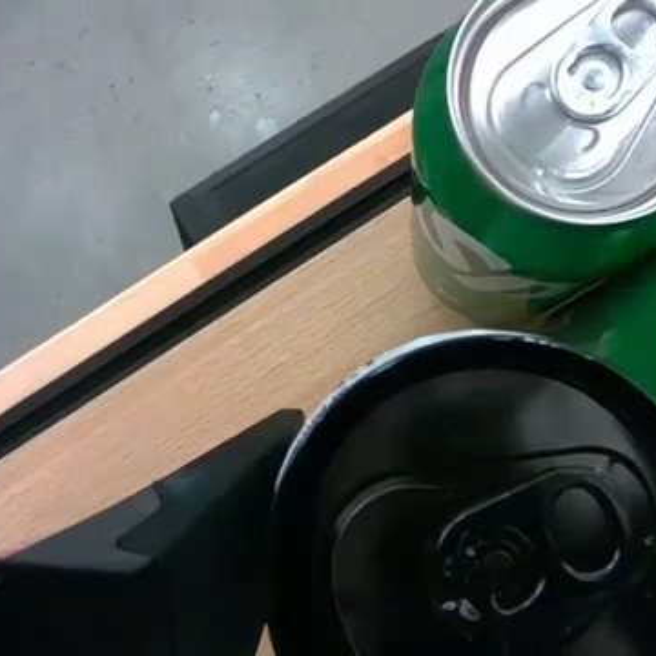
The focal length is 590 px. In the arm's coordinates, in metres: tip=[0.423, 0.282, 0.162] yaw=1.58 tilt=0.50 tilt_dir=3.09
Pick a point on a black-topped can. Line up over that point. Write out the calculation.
Black-topped can: pixel (496, 520)
Spot straight below the gripper: (473, 436)
Gap right in the image ≈ -0.001 m
Gap up in the image ≈ -0.009 m
Image right, in the arm's axes = (cos(yaw), sin(yaw)) = (cos(1.58), sin(1.58)) = (-0.009, 1.000)
Image up, in the arm's axes = (-sin(yaw), cos(yaw)) = (-1.000, -0.009)
Move = gap right × image right + gap up × image up = -0.001 × (-0.009, 1.000) + (-0.009) × (-1.000, -0.009) = (0.009, -0.001) m
Goal = tip + move = (0.423, 0.282) + (0.009, -0.001) = (0.432, 0.281) m
Length of the move = √(0.009² + (-0.001)²) = 0.009 m
Lined up before the move (within 0.02 m)? 0.009 < 0.02, so yes
